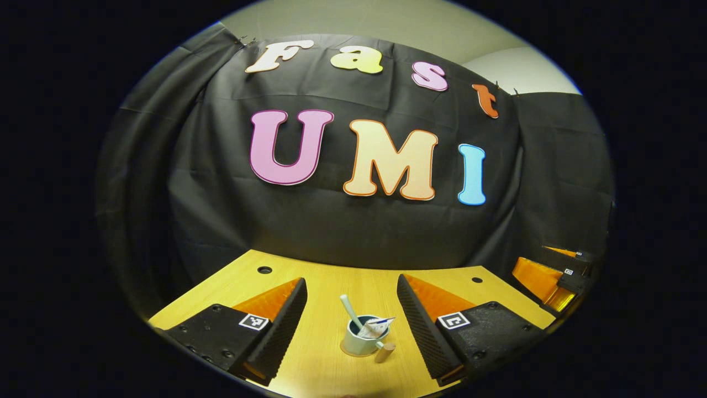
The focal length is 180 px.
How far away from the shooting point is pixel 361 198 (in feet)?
1.964

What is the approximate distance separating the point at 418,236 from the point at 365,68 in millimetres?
832

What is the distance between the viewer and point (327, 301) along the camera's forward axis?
39.6 cm

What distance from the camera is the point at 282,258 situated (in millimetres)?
614

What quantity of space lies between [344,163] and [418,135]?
0.980ft

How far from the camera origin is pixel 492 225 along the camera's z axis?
65.7 centimetres

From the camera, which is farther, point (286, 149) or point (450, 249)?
point (450, 249)

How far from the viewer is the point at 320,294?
421mm

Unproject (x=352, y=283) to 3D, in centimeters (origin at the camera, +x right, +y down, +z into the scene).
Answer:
(-0.2, 29.6, 51.4)

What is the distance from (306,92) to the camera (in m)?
0.535

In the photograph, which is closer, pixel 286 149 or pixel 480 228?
pixel 286 149

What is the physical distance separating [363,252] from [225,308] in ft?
2.005

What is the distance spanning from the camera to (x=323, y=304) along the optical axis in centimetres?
37.7

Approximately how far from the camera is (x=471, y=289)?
0.480 metres

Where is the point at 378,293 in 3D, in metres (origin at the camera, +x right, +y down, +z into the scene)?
(0.076, 0.315, 0.471)

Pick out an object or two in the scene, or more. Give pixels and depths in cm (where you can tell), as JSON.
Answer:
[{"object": "light toothbrush", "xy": [350, 308]}, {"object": "white toothpaste tube", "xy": [379, 326], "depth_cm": 20.3}, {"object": "pale cup", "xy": [360, 342]}, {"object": "small tan knob", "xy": [385, 352]}, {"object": "wooden desktop", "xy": [326, 364]}]

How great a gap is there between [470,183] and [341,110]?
0.604 meters
